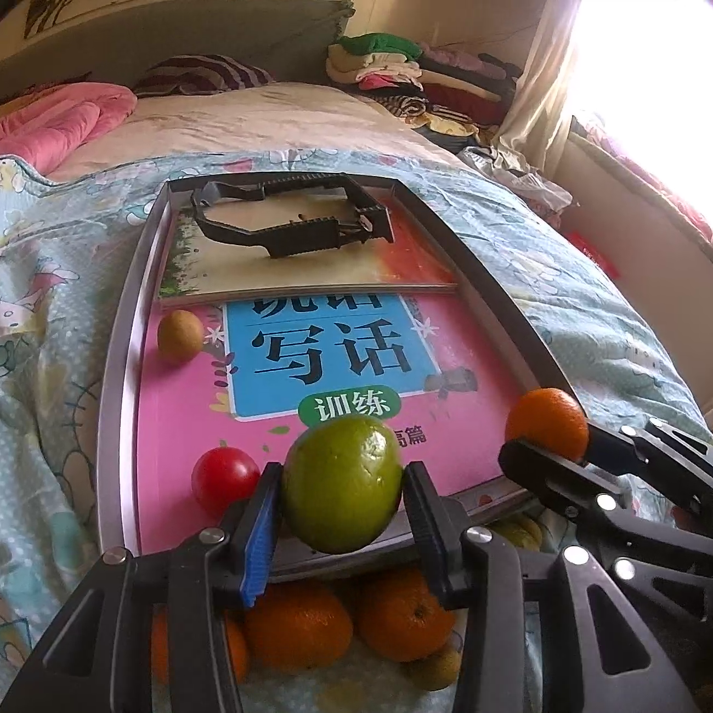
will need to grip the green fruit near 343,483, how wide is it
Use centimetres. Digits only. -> 3.9
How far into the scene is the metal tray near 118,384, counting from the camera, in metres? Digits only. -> 0.126
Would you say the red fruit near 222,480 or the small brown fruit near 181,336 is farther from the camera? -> small brown fruit
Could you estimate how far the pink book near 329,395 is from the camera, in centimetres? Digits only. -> 16.6
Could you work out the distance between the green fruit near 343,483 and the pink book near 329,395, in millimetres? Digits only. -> 73
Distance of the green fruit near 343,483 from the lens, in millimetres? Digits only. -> 97
